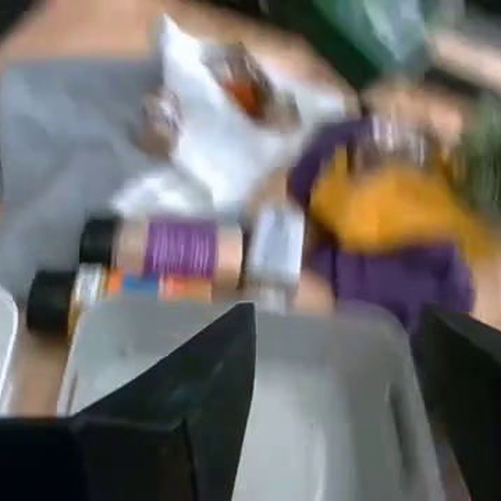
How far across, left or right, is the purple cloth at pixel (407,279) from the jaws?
9.6 cm to the right
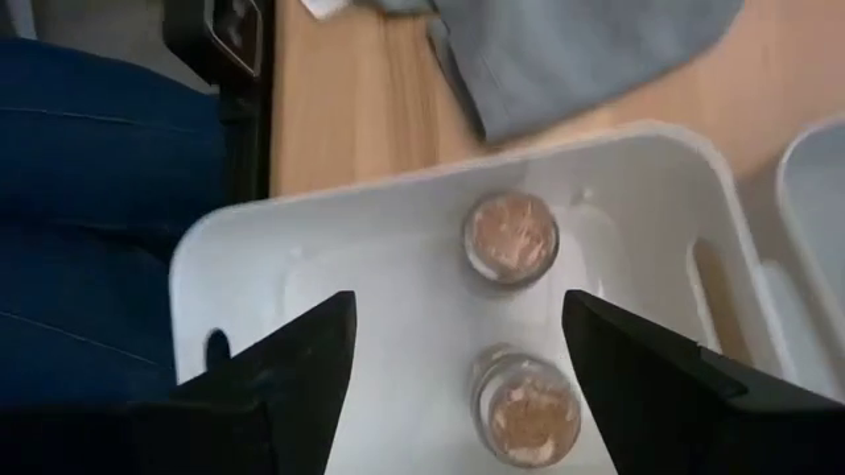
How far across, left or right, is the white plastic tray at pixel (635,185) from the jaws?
8.4 cm to the right
